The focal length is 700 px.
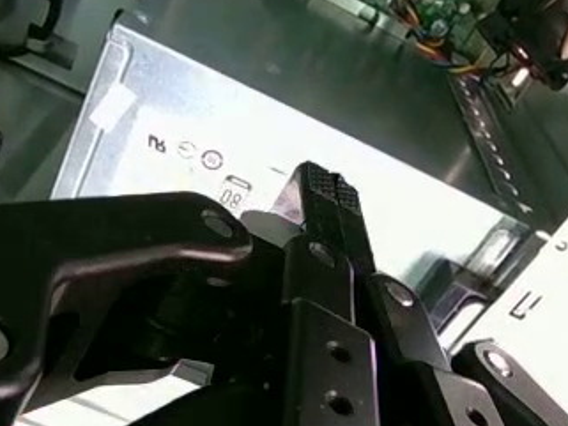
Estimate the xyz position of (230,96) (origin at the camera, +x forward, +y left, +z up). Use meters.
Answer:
(0.203, 0.015, 0.033)

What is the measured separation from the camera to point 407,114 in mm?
251

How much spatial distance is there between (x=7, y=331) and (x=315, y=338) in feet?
0.129

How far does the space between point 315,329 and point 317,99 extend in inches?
5.29

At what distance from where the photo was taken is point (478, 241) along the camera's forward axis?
22.2 centimetres

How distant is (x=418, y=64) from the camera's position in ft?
1.037

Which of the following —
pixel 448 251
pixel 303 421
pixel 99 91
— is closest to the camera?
pixel 303 421

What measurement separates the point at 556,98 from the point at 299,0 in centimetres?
11.4

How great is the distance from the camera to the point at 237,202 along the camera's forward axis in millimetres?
220

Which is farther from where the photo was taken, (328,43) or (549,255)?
(328,43)

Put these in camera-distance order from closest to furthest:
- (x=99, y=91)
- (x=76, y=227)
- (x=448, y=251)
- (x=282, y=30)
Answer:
(x=76, y=227), (x=99, y=91), (x=448, y=251), (x=282, y=30)

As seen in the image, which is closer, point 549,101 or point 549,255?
point 549,255

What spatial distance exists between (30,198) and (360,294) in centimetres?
18.5

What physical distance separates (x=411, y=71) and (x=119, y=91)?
14.3 centimetres

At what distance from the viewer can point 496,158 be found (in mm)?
258

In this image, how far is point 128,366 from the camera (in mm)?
102

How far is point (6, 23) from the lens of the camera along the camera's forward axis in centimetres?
34.6

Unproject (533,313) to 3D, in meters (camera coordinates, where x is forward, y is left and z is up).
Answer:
(0.217, -0.078, -0.032)

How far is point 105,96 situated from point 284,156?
0.055m

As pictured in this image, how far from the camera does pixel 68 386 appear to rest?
95 mm

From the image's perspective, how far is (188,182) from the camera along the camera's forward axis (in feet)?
0.713

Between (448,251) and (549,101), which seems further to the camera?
(549,101)

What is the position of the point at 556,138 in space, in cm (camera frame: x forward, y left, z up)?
(26.0, -10.0, 2.7)
